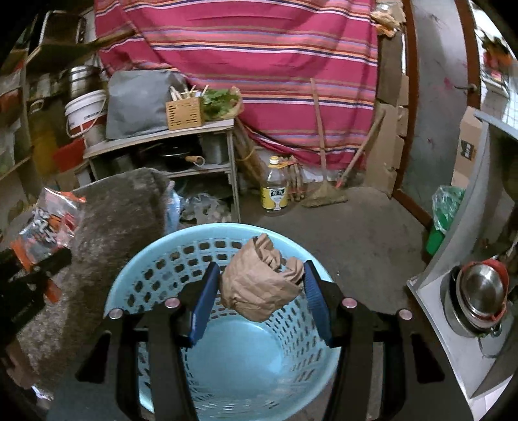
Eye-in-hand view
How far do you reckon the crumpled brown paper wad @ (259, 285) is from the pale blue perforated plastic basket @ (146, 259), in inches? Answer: 7.4 in
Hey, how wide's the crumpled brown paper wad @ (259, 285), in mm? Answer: 45 mm
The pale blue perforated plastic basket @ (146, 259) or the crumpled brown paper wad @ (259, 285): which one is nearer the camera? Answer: the crumpled brown paper wad
